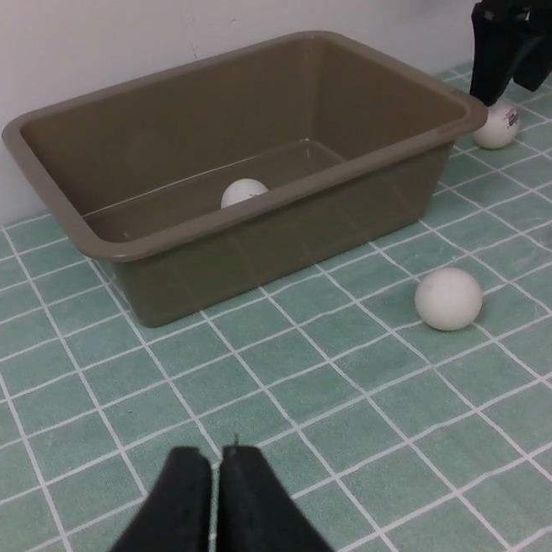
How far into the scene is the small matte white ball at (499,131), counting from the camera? About 0.645m.
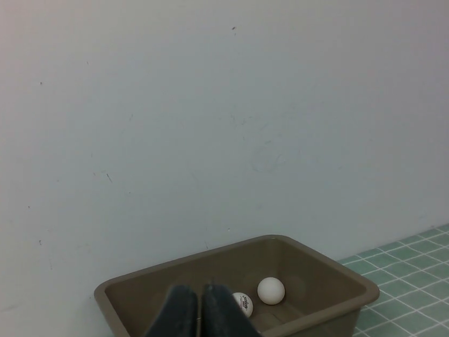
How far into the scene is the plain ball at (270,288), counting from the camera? About 0.716m.
